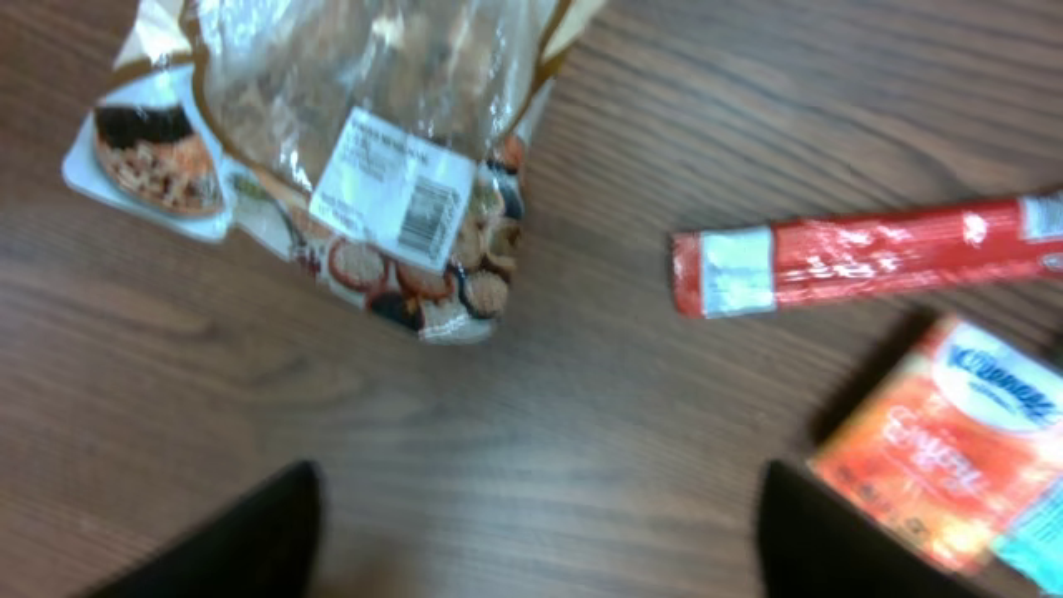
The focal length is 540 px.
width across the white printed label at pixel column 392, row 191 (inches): 1.9
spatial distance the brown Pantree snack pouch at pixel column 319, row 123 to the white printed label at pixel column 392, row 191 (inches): 1.3
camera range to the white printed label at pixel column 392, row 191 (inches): 6.9
